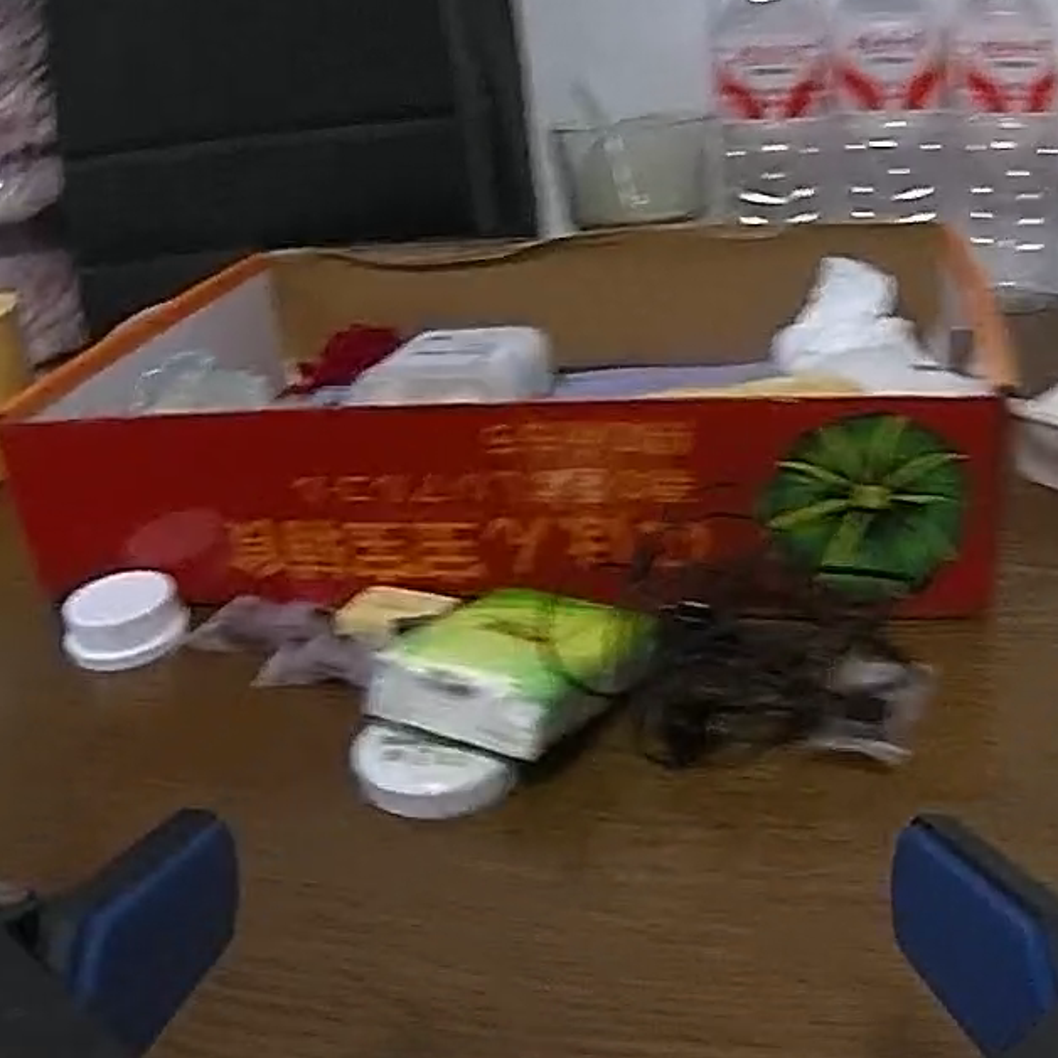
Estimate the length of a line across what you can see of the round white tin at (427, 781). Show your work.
True size ≈ 4.0 cm
Edge pixels: (349, 754), (497, 805)
Size in the image = sqrt((497 - 349)^2 + (805 - 754)^2) = 157 px
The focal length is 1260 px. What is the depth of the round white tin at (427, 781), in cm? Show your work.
Depth = focal length * true size / size in the image = 1260 * 4.0 / 157 = 32.1 cm
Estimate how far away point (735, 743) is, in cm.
31.6
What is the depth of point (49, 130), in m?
0.690
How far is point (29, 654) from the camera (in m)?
0.396
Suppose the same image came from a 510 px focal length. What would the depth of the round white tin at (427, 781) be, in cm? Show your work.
Depth = focal length * true size / size in the image = 510 * 4.0 / 157 = 13.0 cm
